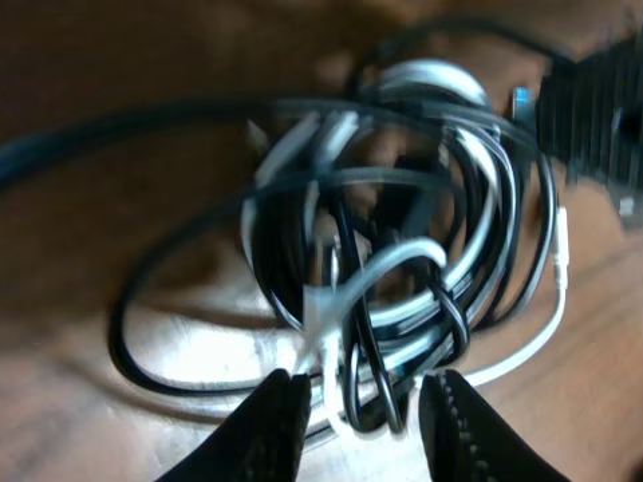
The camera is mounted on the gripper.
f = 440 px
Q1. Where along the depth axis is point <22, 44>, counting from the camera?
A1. It's roughly 0.096 meters from the lens.

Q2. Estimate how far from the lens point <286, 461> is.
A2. 0.090 meters, roughly.

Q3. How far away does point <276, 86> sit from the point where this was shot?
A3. Around 0.112 meters.

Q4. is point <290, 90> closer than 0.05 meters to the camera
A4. no

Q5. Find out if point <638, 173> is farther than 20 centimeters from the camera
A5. no

